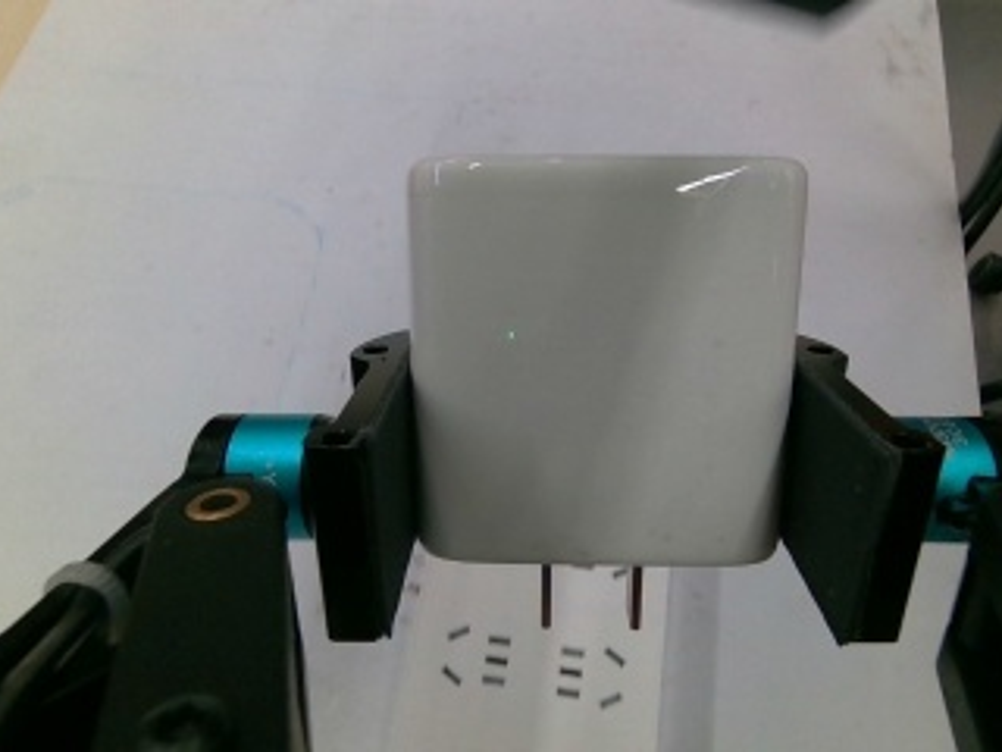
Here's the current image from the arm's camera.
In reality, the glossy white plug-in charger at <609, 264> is 4.7 cm wide.
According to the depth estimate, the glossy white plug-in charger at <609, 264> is 8.1 cm from the camera.
